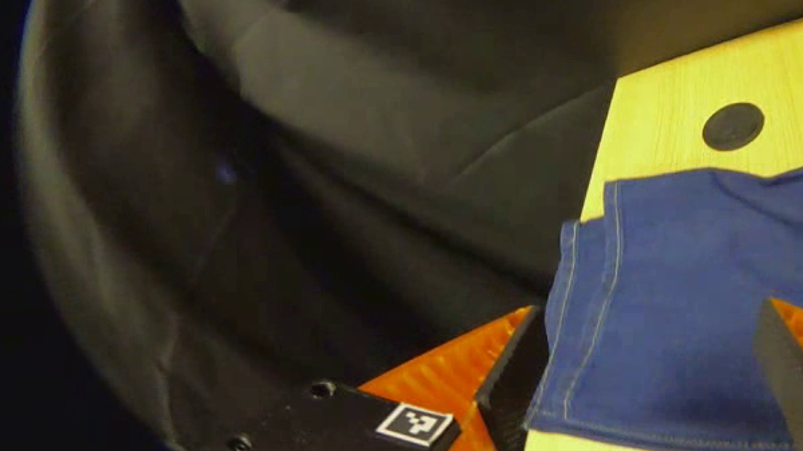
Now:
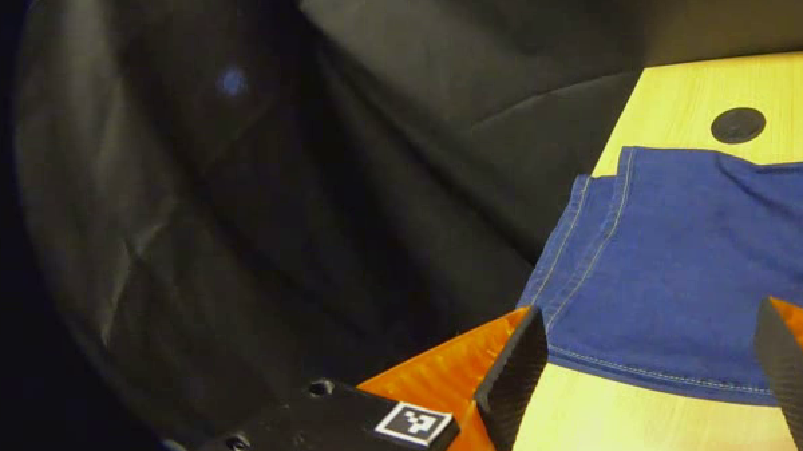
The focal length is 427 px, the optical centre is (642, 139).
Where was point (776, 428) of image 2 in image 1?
out of view
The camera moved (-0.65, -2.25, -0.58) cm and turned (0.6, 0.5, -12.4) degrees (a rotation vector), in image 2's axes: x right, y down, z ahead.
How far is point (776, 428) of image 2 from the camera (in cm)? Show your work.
In image 1: out of view, so can't triangulate
Estimated depth: about 19.0 cm
